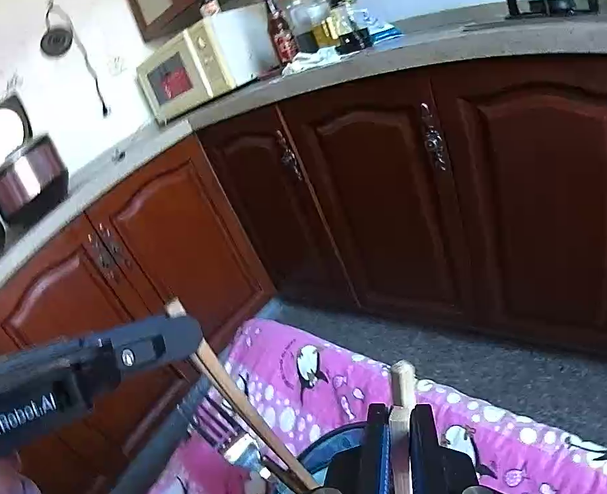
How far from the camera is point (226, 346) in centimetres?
138.6

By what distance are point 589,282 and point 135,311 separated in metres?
1.184

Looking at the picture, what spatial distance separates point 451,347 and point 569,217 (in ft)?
1.791

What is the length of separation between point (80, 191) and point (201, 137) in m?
0.413

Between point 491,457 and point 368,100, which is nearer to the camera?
point 491,457

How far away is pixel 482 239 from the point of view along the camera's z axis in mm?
821

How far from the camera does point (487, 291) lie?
896 mm

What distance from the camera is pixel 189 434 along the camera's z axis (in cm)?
49.3

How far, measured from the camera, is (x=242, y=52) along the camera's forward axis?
4.286ft

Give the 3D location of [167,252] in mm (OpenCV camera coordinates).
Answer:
(-420, 7, 1206)

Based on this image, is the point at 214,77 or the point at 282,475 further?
the point at 214,77

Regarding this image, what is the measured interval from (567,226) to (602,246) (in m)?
0.082

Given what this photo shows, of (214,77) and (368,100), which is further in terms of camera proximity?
(214,77)

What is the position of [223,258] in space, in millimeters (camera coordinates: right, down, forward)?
(-269, 34, 1353)

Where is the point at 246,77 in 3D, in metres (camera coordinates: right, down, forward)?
(-0.221, -0.589, 1.332)

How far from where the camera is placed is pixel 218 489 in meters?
0.375

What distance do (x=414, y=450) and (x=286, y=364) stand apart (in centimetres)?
35.6

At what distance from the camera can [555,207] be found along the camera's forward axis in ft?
2.174

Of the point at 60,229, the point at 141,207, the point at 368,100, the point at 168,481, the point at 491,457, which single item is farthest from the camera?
the point at 141,207

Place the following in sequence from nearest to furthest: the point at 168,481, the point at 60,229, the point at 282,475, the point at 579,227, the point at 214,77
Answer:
the point at 282,475
the point at 168,481
the point at 579,227
the point at 60,229
the point at 214,77

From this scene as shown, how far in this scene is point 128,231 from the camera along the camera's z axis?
1111mm

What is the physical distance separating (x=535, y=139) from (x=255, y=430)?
2.167ft

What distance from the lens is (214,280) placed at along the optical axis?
1.334 m
